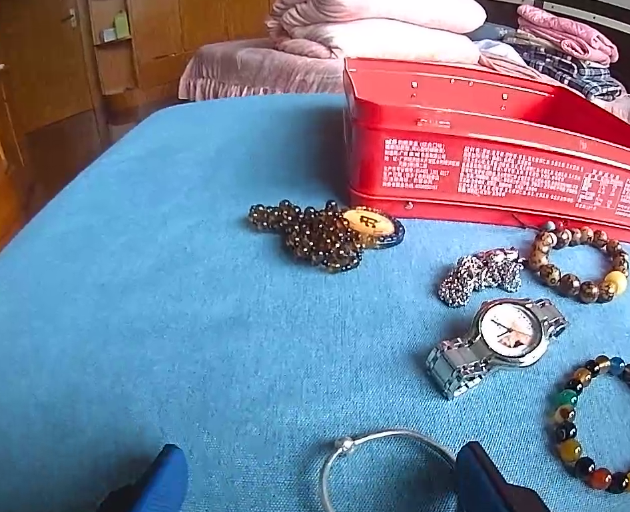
Depth-wise, of the steel link watch at [498, 341] and the point at [395, 503], the nearer is the point at [395, 503].
Looking through the camera, the point at [411, 349] is about 6 inches away.
Of the point at [372, 287] and the point at [360, 167], the one with the larger depth is the point at [360, 167].
